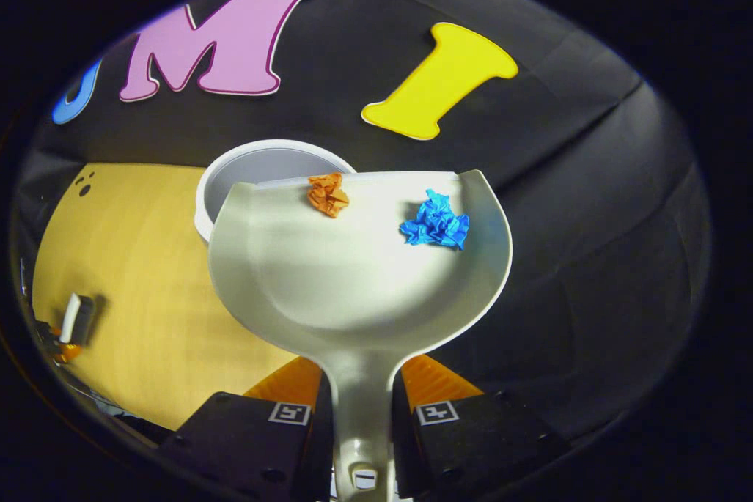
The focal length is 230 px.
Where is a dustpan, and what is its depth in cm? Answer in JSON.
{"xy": [345, 275], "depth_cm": 16.5}
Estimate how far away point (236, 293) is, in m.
0.13
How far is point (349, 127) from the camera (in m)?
0.37
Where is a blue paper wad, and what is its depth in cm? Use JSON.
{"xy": [435, 222], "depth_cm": 16.7}
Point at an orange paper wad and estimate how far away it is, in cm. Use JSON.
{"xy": [327, 193], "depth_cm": 17.7}
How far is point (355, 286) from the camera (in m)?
0.16
